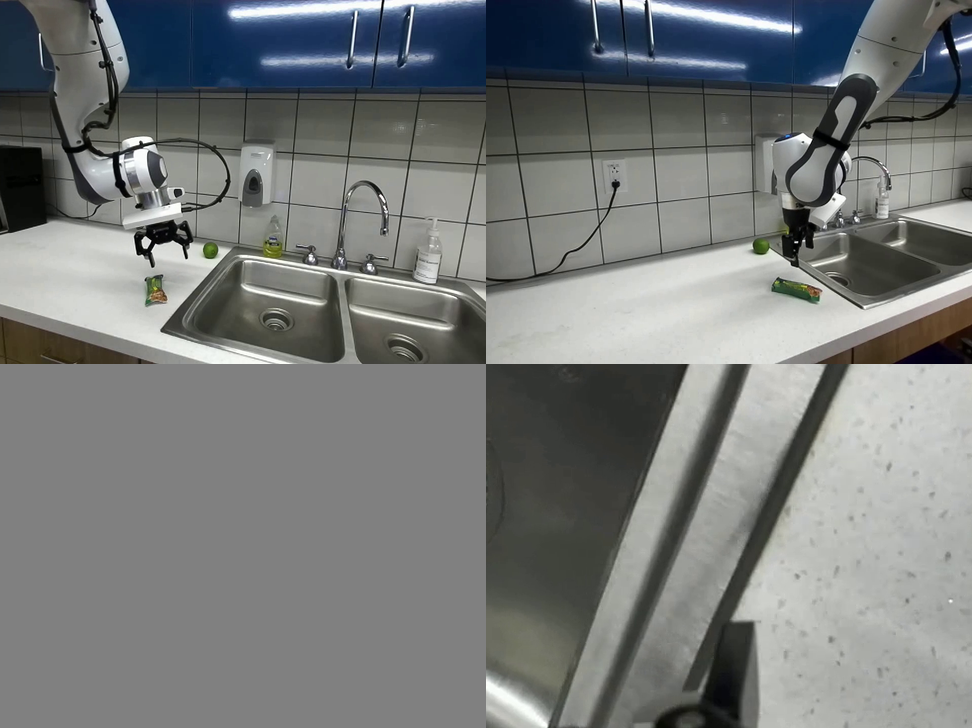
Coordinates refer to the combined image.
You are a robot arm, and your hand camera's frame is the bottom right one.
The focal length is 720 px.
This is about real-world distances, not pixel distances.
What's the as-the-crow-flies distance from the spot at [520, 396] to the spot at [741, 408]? about 22.3 centimeters
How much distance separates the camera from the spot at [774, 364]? about 23.6 centimeters
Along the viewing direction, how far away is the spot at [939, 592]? about 24.6 centimeters
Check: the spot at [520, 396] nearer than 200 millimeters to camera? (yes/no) no
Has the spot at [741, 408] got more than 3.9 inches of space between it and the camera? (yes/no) yes
